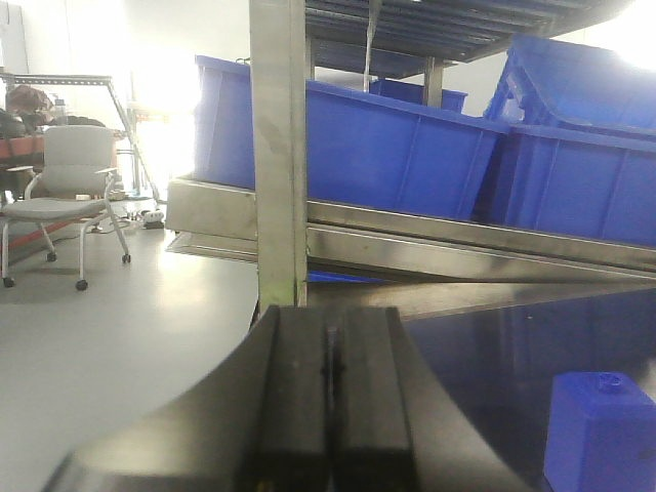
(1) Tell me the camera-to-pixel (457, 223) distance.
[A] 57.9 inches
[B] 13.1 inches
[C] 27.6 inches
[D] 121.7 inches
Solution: [C]
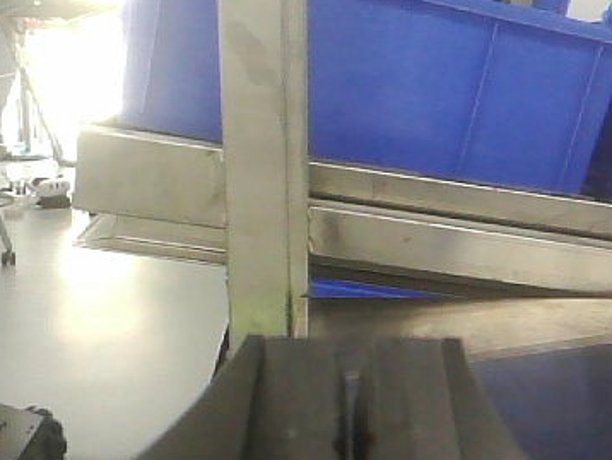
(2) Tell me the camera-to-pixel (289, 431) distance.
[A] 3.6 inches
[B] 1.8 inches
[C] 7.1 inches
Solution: [A]
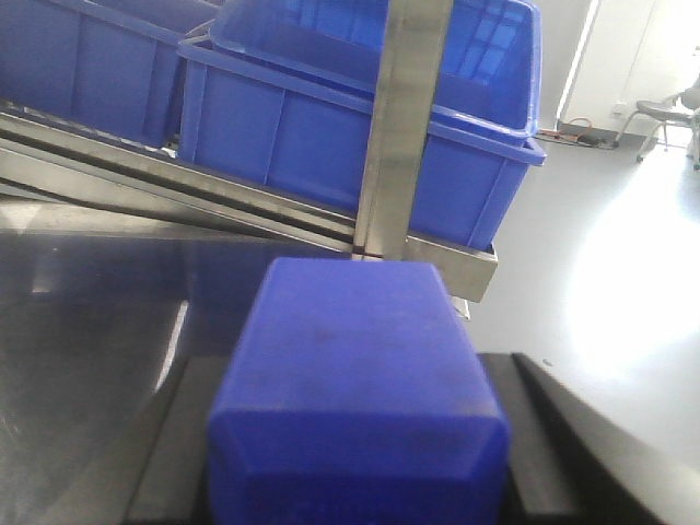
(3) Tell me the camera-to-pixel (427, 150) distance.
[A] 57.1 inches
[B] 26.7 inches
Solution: [B]
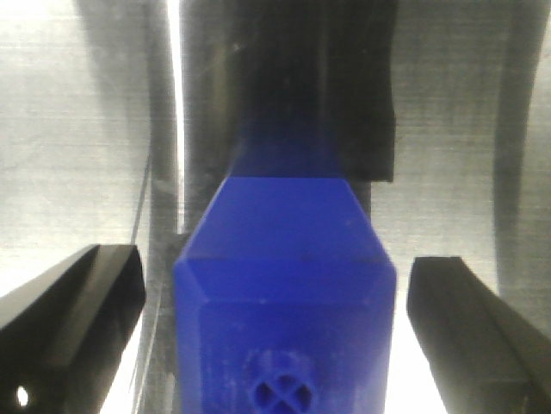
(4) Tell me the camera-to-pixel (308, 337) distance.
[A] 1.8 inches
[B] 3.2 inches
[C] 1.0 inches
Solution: [B]
